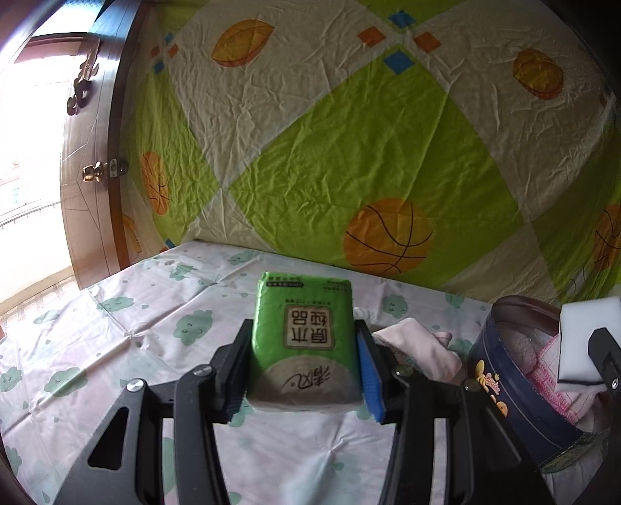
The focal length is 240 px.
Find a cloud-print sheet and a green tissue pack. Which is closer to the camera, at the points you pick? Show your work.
Cloud-print sheet: at (330, 453), depth ≈ 13.9 cm
Green tissue pack: at (305, 353), depth ≈ 9.5 cm
Compare the depths: 9.5 < 13.9
Closer: green tissue pack
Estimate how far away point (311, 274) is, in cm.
42.3
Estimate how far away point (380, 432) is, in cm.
15.5
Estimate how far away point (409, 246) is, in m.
0.358
